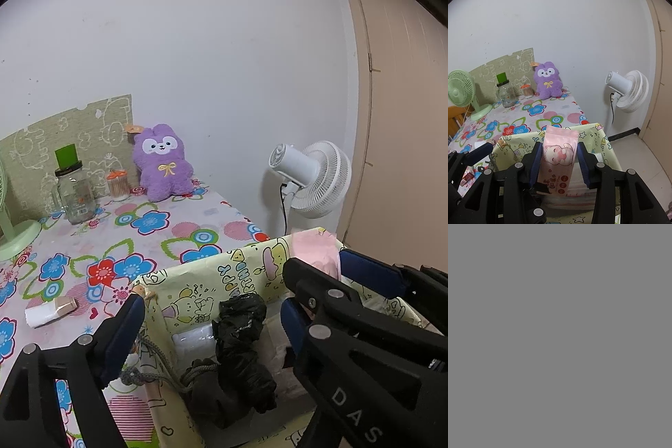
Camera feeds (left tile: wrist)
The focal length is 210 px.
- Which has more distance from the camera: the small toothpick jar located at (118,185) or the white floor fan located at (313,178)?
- The white floor fan is farther.
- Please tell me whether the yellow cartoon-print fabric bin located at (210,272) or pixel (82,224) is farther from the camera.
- That would be pixel (82,224).
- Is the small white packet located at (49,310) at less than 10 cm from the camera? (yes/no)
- no
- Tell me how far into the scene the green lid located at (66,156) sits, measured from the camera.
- Looks like 36.0 cm.
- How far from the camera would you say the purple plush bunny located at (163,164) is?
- About 48.6 cm.
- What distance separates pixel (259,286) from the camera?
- Somewhere near 20.5 cm.
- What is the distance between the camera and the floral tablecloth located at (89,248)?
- 34.4 cm, roughly.
